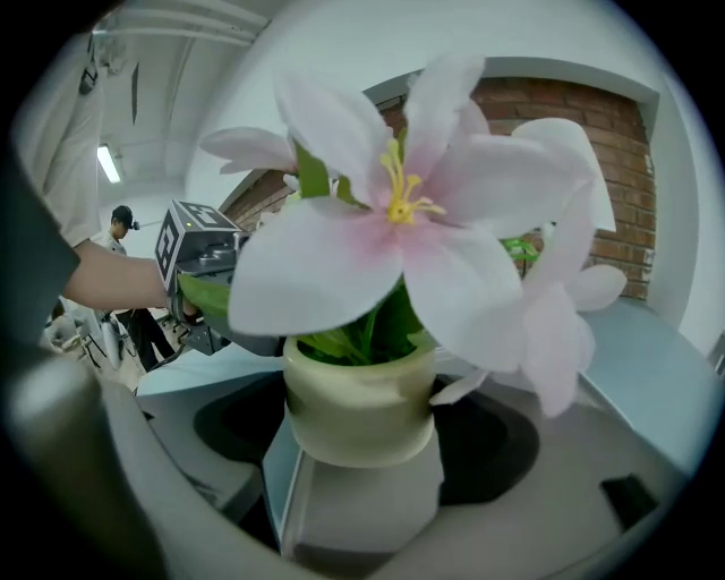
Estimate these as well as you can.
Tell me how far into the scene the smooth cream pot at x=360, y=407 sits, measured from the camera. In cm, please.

Roughly 7.7 cm.

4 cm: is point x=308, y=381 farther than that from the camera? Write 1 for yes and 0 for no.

1

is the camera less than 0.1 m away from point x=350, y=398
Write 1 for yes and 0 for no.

1

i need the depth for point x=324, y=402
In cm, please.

Estimated at 7.9 cm.

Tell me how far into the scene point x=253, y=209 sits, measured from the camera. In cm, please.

The depth is 106.0 cm.

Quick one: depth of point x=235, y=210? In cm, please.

It's about 123.1 cm away.

